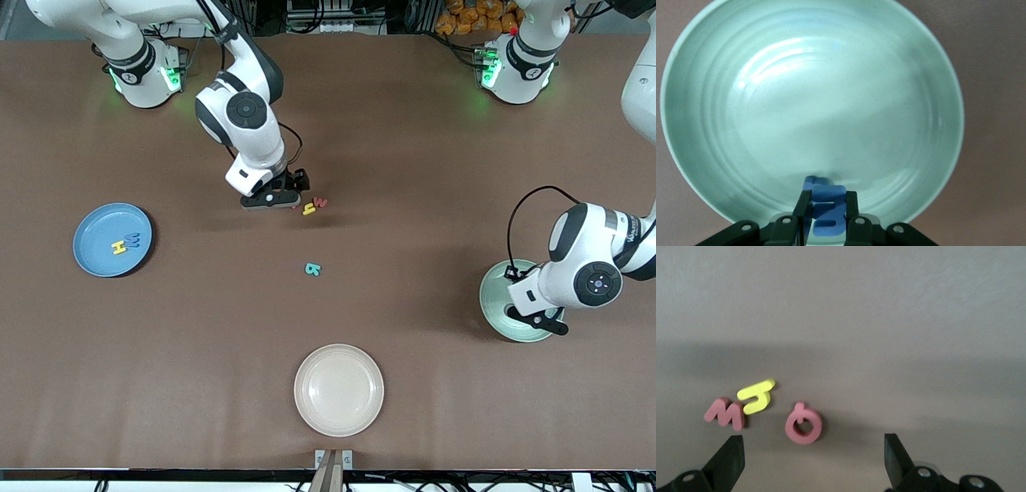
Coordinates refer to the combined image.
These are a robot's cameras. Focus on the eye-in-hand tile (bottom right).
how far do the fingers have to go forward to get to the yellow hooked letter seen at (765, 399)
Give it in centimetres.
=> The yellow hooked letter seen at (765, 399): 4.7 centimetres.
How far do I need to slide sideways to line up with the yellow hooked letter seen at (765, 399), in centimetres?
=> Estimate: 4.5 centimetres left.
